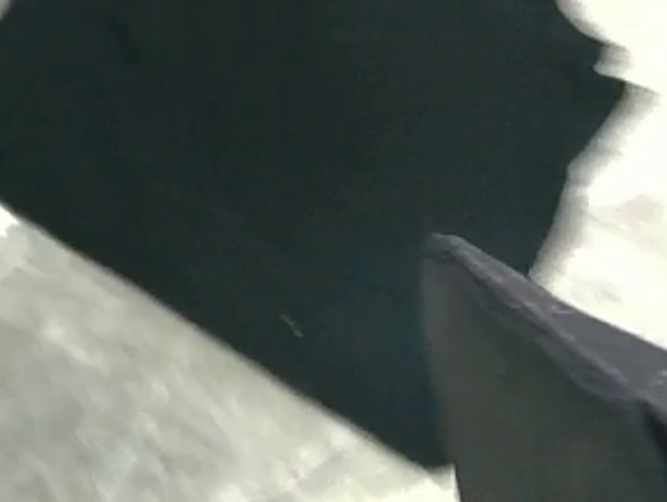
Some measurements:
**For this image, determine the depth of the surface at 33,95.**
36.4cm

**How much more distant from the viewpoint is the surface at 631,40 than the surface at 238,1?**
11.3cm

**Is the camera more than 18cm away from the surface at 139,330?**
yes

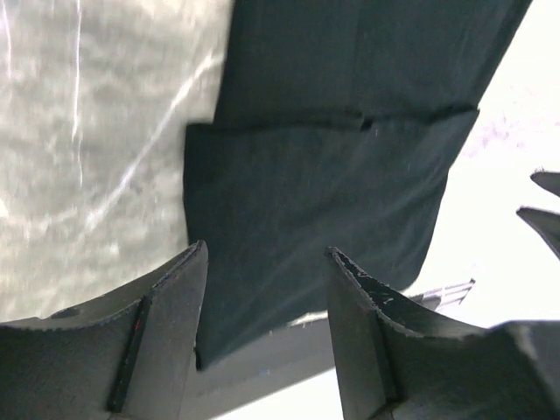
**For this image, determine the depth of the surface at 143,399.**
8.1cm

**How much more distant from the viewpoint is the surface at 372,241 than the surface at 55,12?**
20.5cm

**Is the camera more than 95cm away from the surface at 330,360?**
no

